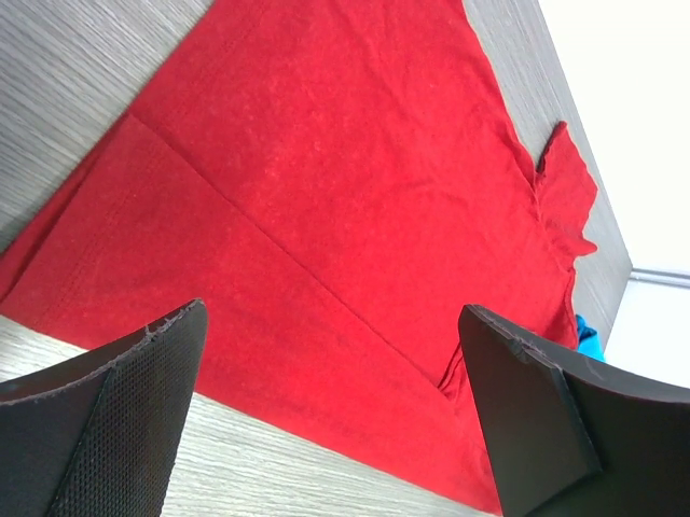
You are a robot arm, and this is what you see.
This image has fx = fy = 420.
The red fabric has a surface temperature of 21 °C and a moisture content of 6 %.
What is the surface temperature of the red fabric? The surface temperature of the red fabric is 21 °C.
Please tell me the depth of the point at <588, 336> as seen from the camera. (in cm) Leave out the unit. 64.3
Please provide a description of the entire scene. A large piece of red fabric, possibly a garment, lies partly folded on a grey surface with a wood-grain pattern. Two dark gripper fingers extend into view from the lower left and lower right, and a small portion of something bright blue is visible near the right side. A white area occupies the upper right corner.
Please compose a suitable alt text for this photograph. Red fabric lies on a grey wood-grain surface in front of two dark gripper fingers.
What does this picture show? The picture shows a partly folded red cloth item on a grey wood-grain surface, viewed from above between two dark gripper fingers.
